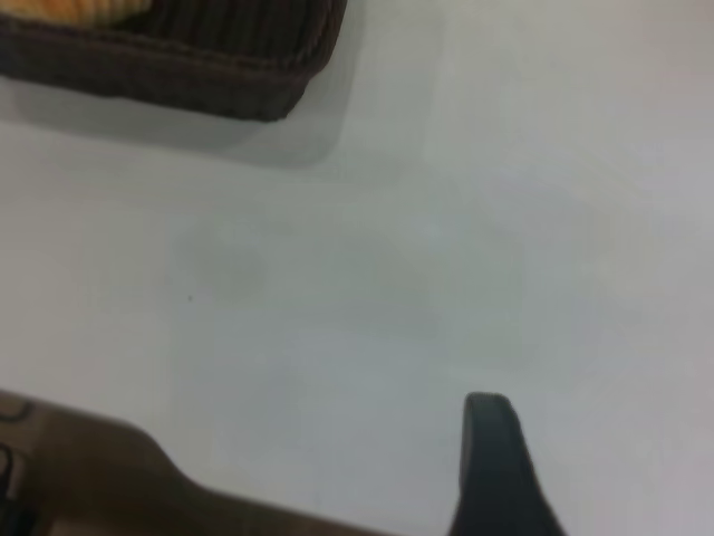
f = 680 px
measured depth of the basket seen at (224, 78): 0.433 meters
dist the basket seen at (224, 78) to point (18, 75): 0.187 meters
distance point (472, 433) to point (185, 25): 0.513 meters
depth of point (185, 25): 0.544 meters
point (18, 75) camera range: 0.512 meters
